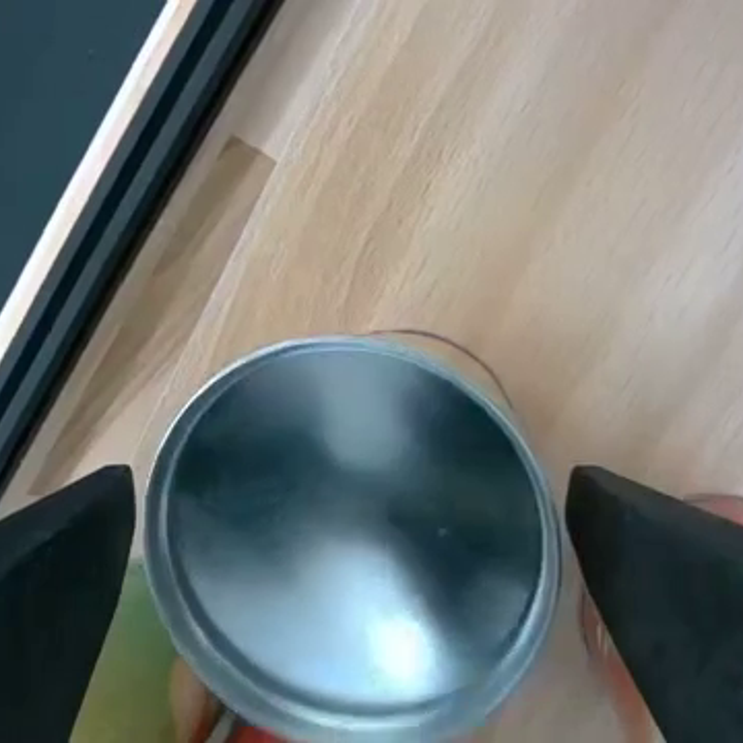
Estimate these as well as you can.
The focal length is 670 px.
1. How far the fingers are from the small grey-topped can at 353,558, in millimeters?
10 mm
